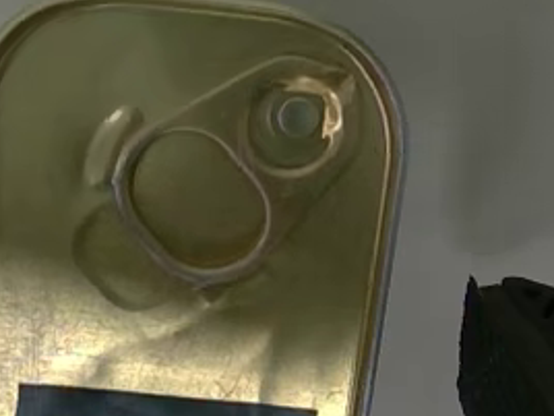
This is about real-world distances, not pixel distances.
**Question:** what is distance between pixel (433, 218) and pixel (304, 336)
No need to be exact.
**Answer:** Estimated: 6cm.

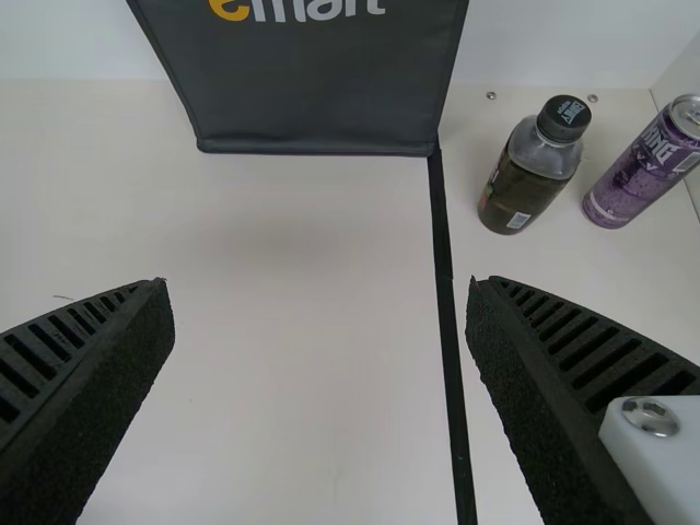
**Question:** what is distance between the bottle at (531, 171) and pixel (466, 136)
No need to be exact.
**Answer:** Estimated: 19cm.

